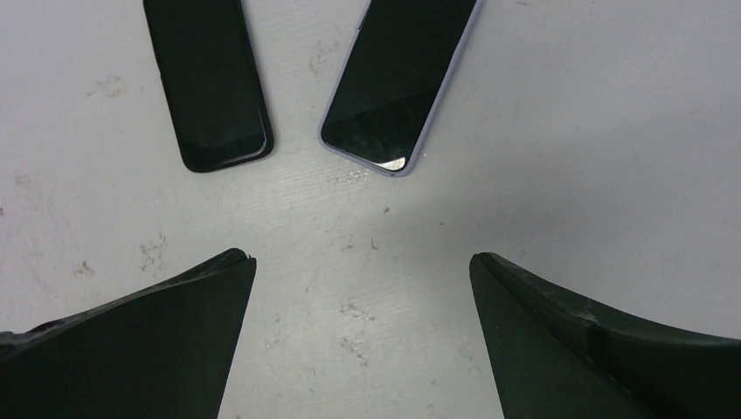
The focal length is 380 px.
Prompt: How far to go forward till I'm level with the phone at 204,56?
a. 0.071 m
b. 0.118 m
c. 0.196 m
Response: c. 0.196 m

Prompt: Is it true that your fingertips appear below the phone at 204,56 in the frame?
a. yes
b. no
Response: a. yes

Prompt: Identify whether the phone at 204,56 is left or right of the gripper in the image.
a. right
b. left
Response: b. left

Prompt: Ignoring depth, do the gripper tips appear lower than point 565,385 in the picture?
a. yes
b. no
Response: b. no

